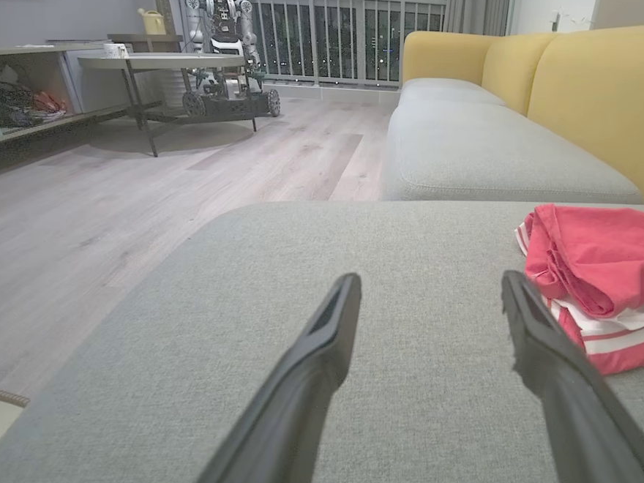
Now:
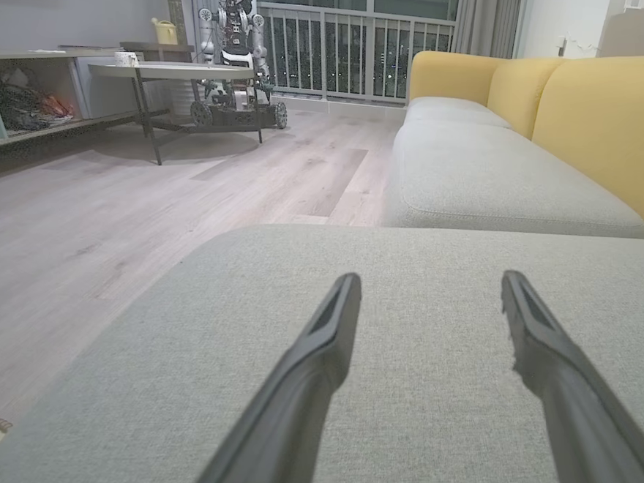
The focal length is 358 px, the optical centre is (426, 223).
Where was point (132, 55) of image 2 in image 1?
[121, 46]
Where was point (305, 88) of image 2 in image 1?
[297, 74]
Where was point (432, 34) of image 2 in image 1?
[423, 14]
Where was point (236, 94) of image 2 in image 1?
[227, 83]
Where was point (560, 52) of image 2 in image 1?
[554, 27]
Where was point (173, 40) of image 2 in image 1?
[161, 30]
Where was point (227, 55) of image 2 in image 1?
[216, 44]
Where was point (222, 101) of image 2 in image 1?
[214, 90]
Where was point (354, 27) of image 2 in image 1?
[344, 10]
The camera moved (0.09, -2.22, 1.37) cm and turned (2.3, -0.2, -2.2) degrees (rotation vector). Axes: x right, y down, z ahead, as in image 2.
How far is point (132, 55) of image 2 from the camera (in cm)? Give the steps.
Match in image 1: (121, 46)
Lens distortion: too large to triangulate
Depth ~ 165.4 cm
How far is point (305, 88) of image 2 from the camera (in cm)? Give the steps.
Match in image 1: (297, 74)
Lens distortion: small
With the camera's turn undone = (297, 74) rotated by (-2.3, 0.2, 2.2) degrees = (306, 86)
Parallax in y = 86 - 88 = -2 px, too small to triangulate
Depth ~ 375.4 cm
